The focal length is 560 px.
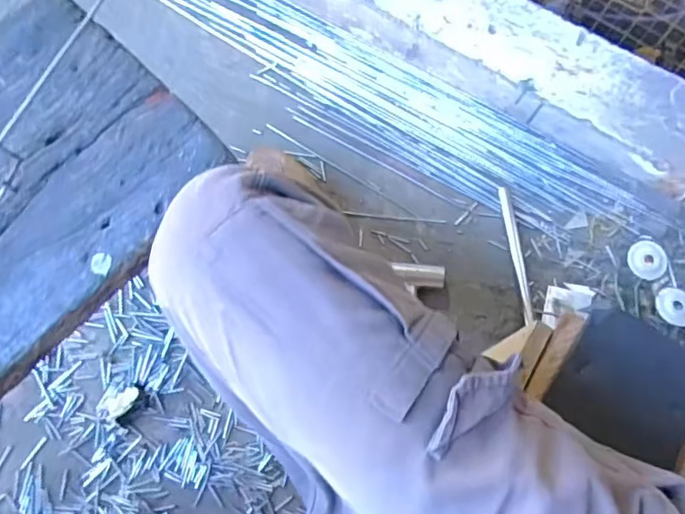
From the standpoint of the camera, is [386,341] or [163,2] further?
[163,2]

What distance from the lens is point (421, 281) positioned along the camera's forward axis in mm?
796

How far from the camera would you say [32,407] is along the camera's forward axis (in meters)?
0.812

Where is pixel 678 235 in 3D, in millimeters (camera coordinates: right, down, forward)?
(517, -33, 830)

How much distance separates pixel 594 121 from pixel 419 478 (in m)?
0.686

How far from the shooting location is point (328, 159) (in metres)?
0.894

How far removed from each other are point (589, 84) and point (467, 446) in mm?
704

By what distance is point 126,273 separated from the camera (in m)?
0.446

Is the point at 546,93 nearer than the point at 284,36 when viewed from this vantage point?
Yes

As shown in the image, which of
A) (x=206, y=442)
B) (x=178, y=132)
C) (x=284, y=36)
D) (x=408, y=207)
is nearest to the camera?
(x=178, y=132)

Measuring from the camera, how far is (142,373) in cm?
80.9

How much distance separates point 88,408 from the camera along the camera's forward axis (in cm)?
79.8

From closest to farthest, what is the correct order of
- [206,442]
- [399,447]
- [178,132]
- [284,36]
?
1. [399,447]
2. [178,132]
3. [206,442]
4. [284,36]

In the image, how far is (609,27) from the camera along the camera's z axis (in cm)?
89.4

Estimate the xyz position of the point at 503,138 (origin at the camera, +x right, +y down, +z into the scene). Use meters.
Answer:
(0.260, -0.191, 0.881)

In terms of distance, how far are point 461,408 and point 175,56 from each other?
0.827 metres

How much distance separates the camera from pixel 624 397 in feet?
1.678

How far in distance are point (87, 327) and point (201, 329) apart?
572 mm

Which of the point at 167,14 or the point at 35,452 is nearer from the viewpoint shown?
the point at 35,452

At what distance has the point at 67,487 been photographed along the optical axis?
78.2cm

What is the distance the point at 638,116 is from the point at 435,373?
674mm

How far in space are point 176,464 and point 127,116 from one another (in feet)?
1.669

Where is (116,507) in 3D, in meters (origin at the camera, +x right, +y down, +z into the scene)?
(-0.304, 0.339, 0.767)
